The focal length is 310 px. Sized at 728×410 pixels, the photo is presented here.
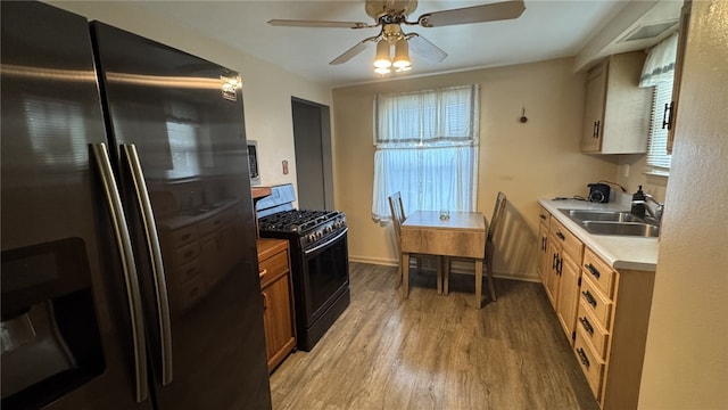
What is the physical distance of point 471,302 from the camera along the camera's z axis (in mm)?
3035

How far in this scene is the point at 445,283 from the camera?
318 cm

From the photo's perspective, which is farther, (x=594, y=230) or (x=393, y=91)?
(x=393, y=91)

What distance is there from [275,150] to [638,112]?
3097mm

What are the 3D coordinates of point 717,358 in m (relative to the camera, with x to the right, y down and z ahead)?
(0.66, 0.28, 0.58)

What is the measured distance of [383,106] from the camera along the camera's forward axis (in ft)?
12.4

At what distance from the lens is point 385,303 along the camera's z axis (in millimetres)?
3072

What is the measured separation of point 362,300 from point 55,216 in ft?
8.80

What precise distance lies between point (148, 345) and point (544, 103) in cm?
367

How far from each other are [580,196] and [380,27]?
2.60 metres

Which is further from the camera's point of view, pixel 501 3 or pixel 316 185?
pixel 316 185

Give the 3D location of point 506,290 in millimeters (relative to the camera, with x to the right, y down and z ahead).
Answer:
(1490, 896, 3273)

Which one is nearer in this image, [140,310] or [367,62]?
[140,310]

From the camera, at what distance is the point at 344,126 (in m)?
4.05

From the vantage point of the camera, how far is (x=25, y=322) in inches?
27.5

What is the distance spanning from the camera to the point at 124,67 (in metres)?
0.91

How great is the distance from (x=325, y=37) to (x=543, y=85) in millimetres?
2265

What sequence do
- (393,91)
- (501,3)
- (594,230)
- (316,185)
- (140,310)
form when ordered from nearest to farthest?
(140,310), (501,3), (594,230), (393,91), (316,185)

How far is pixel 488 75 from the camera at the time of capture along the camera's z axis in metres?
3.34

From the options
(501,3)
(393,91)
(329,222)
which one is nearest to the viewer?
(501,3)

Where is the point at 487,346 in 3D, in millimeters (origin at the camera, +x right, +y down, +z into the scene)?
(923, 1059, 2346)

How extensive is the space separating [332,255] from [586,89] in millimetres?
2903

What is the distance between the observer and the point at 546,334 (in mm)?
2477
